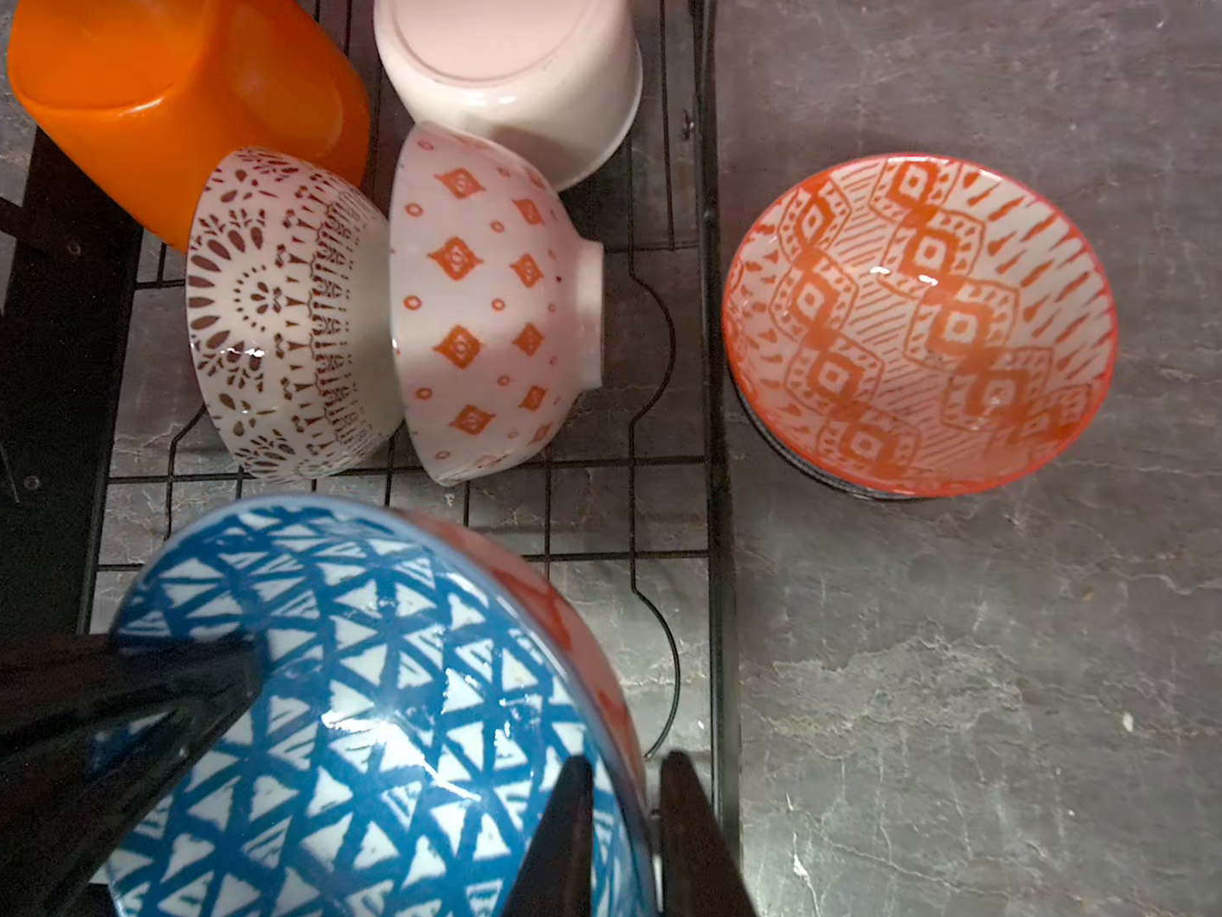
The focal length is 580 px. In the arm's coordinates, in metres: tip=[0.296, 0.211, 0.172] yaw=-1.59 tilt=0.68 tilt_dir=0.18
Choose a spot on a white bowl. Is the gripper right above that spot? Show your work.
White bowl: pixel (508, 39)
Spot straight below the gripper: (611, 791)
Gap right in the image ≈ -0.049 m
Gap up in the image ≈ 0.216 m
Image right, in the arm's axes = (cos(yaw), sin(yaw)) = (cos(-1.59), sin(-1.59)) = (-0.019, -1.000)
Image up, in the arm's axes = (-sin(yaw), cos(yaw)) = (1.000, -0.019)
Move = gap right × image right + gap up × image up = -0.049 × (-0.019, -1.000) + 0.216 × (1.000, -0.019) = (0.217, 0.045) m
New position = tip + move = (0.296, 0.211) + (0.217, 0.045) = (0.513, 0.256) m
Distance to move = √(0.217² + 0.045²) = 0.222 m
Lined up (within 0.02 m)? 0.222 ≥ 0.02, so no
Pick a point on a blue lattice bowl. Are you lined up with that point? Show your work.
Blue lattice bowl: pixel (355, 743)
Spot straight below the gripper: (611, 791)
Gap right in the image ≈ -0.073 m
Gap up in the image ≈ -0.005 m (measured in the arm's xy plane; from this camera angle, the point appears above the landing spot)
Image right, in the arm's axes = (cos(yaw), sin(yaw)) = (cos(-1.59), sin(-1.59)) = (-0.019, -1.000)
Image up, in the arm's axes = (-sin(yaw), cos(yaw)) = (1.000, -0.019)
Move = gap right × image right + gap up × image up = -0.073 × (-0.019, -1.000) + (-0.005) × (1.000, -0.019) = (-0.004, 0.073) m
New position = tip + move = (0.296, 0.211) + (-0.004, 0.073) = (0.292, 0.284) m
Distance to move = √((-0.004)² + 0.073²) = 0.073 m
Lined up (within 0.02 m)? 0.073 ≥ 0.02, so no
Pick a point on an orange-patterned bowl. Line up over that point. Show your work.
Orange-patterned bowl: pixel (917, 317)
Spot straight below the gripper: (611, 791)
Gap right in the image ≈ 0.103 m
Gap up in the image ≈ 0.126 m
Image right, in the arm's axes = (cos(yaw), sin(yaw)) = (cos(-1.59), sin(-1.59)) = (-0.019, -1.000)
Image up, in the arm's axes = (-sin(yaw), cos(yaw)) = (1.000, -0.019)
Move = gap right × image right + gap up × image up = 0.103 × (-0.019, -1.000) + 0.126 × (1.000, -0.019) = (0.124, -0.105) m
New position = tip + move = (0.296, 0.211) + (0.124, -0.105) = (0.420, 0.106) m
Distance to move = √(0.124² + (-0.105)²) = 0.162 m
Already lined up (within 0.02 m)? 0.162 ≥ 0.02, so no
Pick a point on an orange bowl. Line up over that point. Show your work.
Orange bowl: pixel (178, 85)
Spot straight below the gripper: (611, 791)
Gap right in the image ≈ -0.159 m
Gap up in the image ≈ 0.190 m
Image right, in the arm's axes = (cos(yaw), sin(yaw)) = (cos(-1.59), sin(-1.59)) = (-0.019, -1.000)
Image up, in the arm's axes = (-sin(yaw), cos(yaw)) = (1.000, -0.019)
Move = gap right × image right + gap up × image up = -0.159 × (-0.019, -1.000) + 0.190 × (1.000, -0.019) = (0.193, 0.155) m
New position = tip + move = (0.296, 0.211) + (0.193, 0.155) = (0.489, 0.366) m
Distance to move = √(0.193² + 0.155²) = 0.248 m
Already lined up (within 0.02 m)? 0.248 ≥ 0.02, so no
